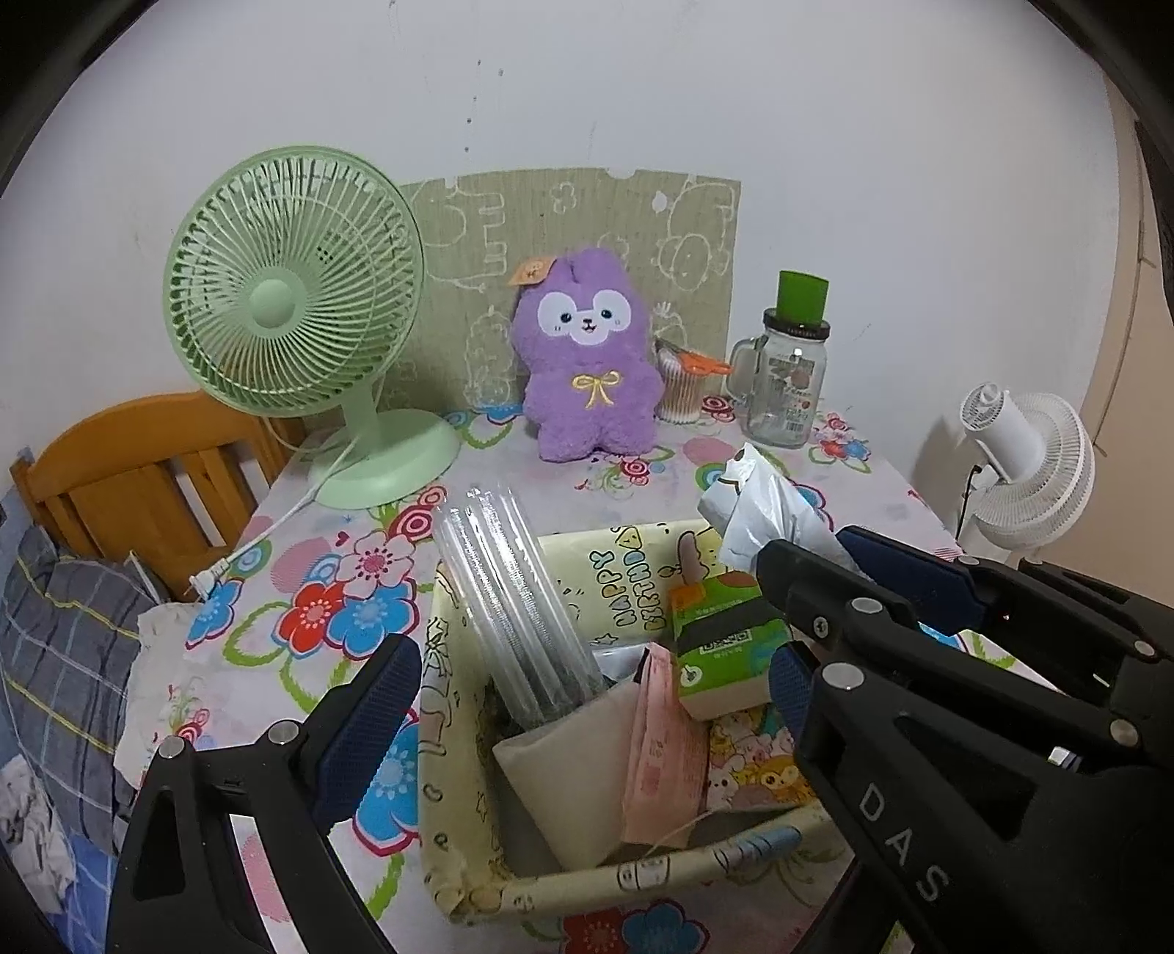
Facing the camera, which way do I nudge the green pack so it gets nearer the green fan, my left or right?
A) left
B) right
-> B
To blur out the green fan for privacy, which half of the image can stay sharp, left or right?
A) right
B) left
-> A
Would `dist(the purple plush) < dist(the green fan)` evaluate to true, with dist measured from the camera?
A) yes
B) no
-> B
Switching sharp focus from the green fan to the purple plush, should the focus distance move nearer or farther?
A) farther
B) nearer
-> A
